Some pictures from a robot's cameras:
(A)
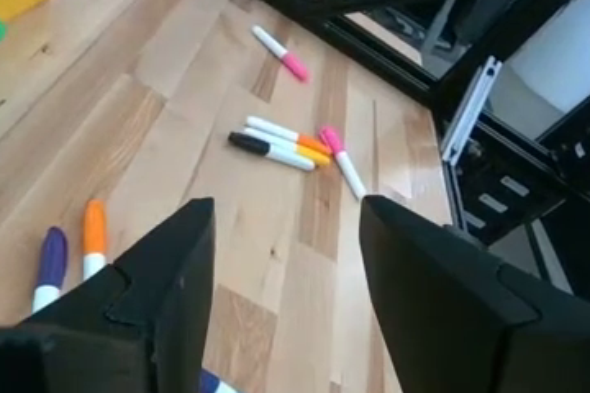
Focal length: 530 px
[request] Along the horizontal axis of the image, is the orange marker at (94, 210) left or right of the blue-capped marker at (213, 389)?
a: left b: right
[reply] a
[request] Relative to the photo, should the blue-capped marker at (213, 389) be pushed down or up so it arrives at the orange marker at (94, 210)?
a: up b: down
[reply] a
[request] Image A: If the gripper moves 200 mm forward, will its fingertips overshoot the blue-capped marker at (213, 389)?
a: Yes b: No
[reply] a
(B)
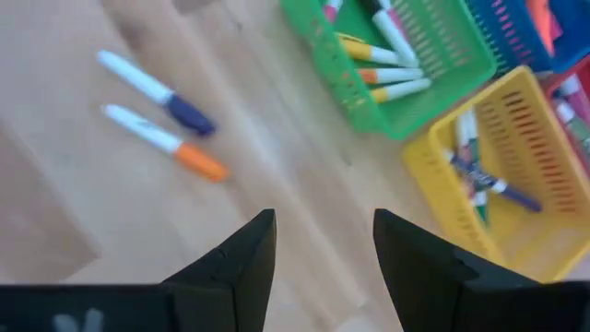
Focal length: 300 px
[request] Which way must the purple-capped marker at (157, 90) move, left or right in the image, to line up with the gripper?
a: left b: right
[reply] b
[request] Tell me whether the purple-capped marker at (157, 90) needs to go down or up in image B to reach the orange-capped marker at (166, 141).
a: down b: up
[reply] a
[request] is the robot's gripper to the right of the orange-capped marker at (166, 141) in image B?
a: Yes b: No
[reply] a
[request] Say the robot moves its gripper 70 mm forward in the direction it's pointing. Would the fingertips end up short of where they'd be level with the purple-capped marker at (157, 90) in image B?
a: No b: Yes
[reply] b
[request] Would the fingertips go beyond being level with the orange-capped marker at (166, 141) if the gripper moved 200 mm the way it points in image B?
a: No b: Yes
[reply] b
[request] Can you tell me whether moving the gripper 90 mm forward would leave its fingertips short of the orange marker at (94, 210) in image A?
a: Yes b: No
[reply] a
